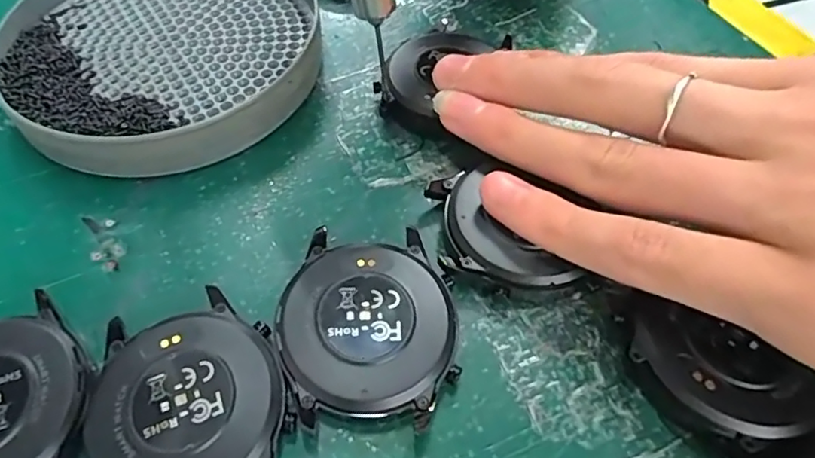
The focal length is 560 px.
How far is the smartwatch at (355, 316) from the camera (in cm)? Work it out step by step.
Edges: (416, 230), (416, 427)
Real size ≈ 5.0 cm
Apparent size = 427 - 230 = 197 px
Depth = focal length · real size / apparent size = 560 · 5.0 / 197 = 14.2 cm
